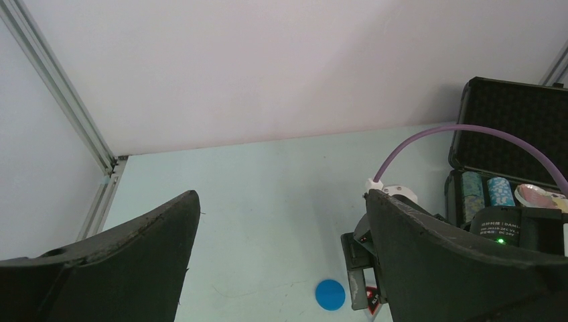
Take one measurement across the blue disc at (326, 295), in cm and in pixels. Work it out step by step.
Physical size ≈ 5.0 cm
Opposite edges: (315, 295), (345, 295)
Size in the image = 345 − 315 = 30 px
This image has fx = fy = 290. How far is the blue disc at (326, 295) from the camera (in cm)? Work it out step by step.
Depth = focal length × physical size / size in the image = 290 × 5.0 / 30 = 48.3 cm
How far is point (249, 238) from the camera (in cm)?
56.5
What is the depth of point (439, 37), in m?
0.647
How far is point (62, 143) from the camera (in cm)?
60.3
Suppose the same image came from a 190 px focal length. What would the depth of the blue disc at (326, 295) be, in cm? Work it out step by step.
Depth = focal length × physical size / size in the image = 190 × 5.0 / 30 = 31.7 cm
